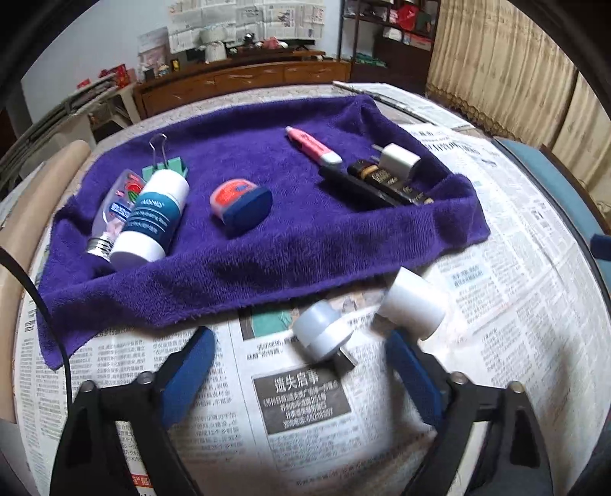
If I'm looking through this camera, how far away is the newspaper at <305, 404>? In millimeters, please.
That's 98 millimeters.
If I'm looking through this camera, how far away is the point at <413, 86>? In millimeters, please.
That's 1780 millimeters.
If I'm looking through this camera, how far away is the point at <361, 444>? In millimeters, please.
That's 85 millimeters.
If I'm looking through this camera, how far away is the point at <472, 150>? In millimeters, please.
That's 257 millimeters.
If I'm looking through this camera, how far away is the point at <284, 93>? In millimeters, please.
That's 347 millimeters.
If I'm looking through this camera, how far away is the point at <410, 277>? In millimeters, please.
That's 104 millimeters.
